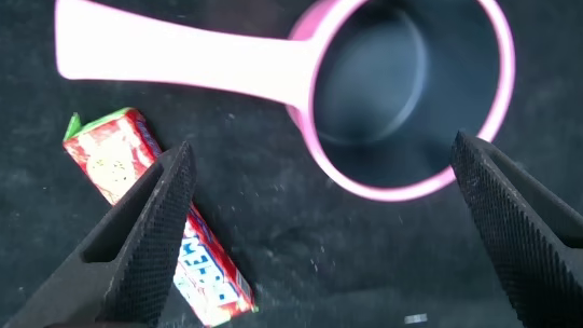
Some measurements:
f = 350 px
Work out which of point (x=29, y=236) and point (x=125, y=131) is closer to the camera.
Point (x=125, y=131) is closer to the camera.
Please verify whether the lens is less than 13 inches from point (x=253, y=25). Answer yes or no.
yes
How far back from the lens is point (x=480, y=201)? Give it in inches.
4.0 inches.
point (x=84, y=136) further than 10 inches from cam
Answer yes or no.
no
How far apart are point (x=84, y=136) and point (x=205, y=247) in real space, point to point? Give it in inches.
My estimate is 2.9 inches.
